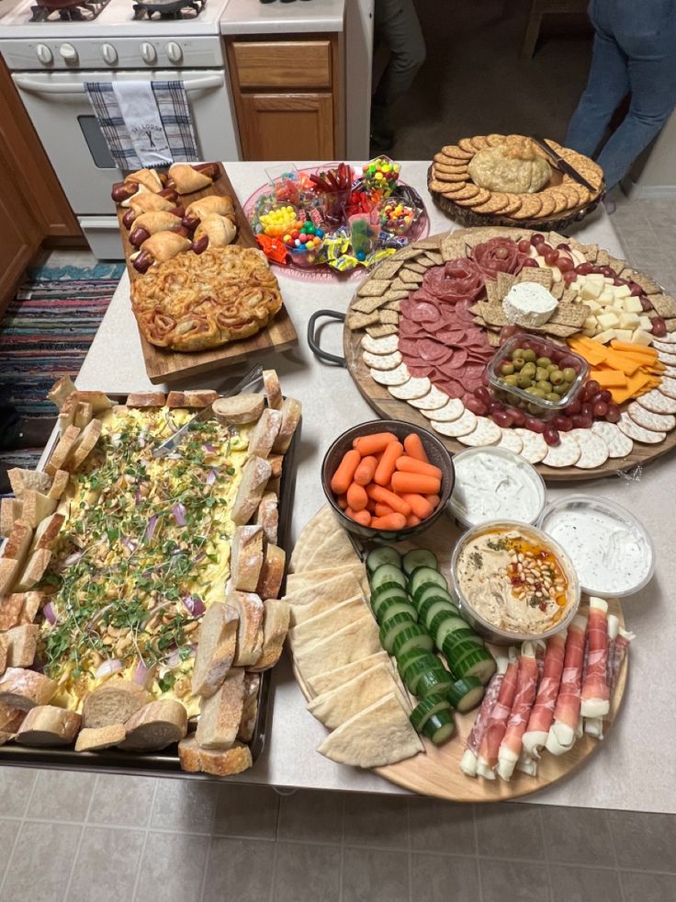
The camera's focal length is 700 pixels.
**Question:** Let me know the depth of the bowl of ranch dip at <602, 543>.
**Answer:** Around 71.2 cm.

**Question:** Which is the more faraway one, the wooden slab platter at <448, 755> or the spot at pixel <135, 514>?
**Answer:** The spot at pixel <135, 514>.

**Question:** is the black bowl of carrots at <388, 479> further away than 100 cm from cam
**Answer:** No.

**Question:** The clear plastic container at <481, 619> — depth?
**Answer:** Around 63.3 cm.

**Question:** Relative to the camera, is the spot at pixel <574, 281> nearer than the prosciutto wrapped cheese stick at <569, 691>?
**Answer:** No.

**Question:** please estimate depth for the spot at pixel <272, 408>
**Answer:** Around 77.8 cm.

